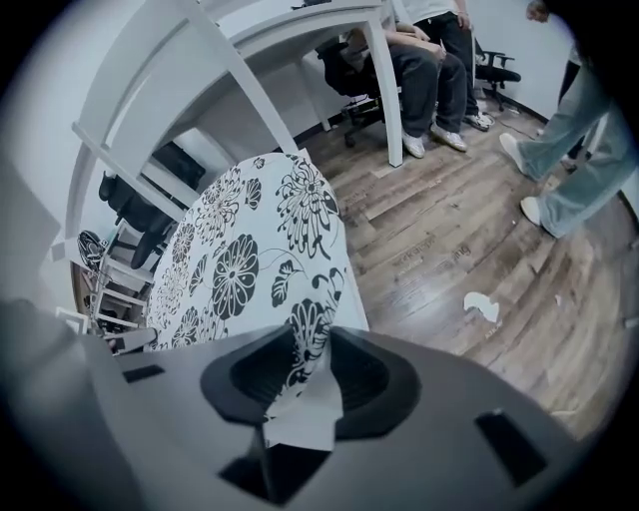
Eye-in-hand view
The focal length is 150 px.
Prompt: Given the spot at column 382, row 312 and the spot at column 181, row 261, return the one farther from the camera.
Response: The spot at column 382, row 312 is deeper.

Prompt: Work out how far the spot at column 216, row 152 is from the camera's viewpoint.
Response: Roughly 0.970 metres.

Prompt: Taking 0.5 metres as the threshold, is the spot at column 327, row 121 beyond it from the camera? Answer yes or no.
Response: yes

Prompt: Guess how far the spot at column 395, row 314 is from the lens.
Response: Somewhere near 0.432 metres.

Prompt: The spot at column 216, row 207 and the spot at column 254, row 126: which is further from the camera?
Response: The spot at column 254, row 126 is more distant.

